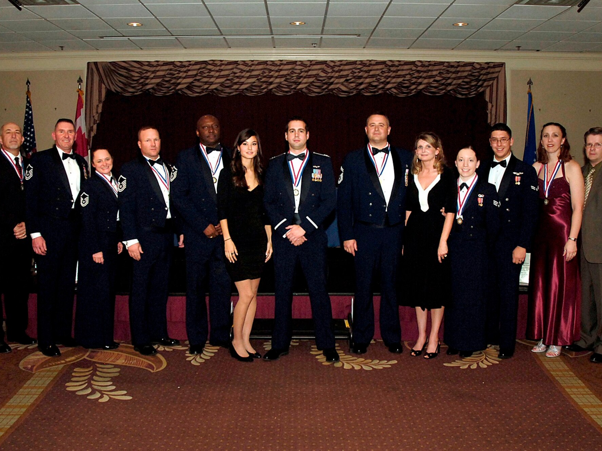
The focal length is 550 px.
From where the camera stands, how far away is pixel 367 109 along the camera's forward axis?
8.72m

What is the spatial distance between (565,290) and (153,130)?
10.5ft

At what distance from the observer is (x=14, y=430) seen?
9.37 ft

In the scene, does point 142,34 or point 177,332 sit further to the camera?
point 142,34

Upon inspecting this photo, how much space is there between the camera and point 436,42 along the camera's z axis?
7.59 m

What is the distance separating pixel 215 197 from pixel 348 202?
0.96 meters

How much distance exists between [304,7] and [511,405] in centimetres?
459

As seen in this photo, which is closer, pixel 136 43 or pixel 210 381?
pixel 210 381

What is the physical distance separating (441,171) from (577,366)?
1.64 m

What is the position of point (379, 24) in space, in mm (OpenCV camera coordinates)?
(949, -2436, 6694)

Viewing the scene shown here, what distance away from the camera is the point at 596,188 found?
4.01 metres

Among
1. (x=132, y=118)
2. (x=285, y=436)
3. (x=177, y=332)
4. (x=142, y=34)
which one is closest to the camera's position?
(x=285, y=436)

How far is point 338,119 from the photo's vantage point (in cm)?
877

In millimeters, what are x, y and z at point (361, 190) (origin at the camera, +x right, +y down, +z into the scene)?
(435, -249, 3980)

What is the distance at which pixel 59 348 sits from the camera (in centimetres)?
421

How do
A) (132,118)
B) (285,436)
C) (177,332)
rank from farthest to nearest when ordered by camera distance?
(132,118) → (177,332) → (285,436)

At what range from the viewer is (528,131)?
817 centimetres

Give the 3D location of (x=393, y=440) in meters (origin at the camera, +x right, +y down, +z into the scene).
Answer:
(0.46, 1.06, 2.73)

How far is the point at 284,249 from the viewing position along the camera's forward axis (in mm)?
3872

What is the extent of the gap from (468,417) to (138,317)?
2.37 meters

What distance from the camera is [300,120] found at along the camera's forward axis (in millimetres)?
3807

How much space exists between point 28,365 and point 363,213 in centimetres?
257

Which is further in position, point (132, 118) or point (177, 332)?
point (132, 118)
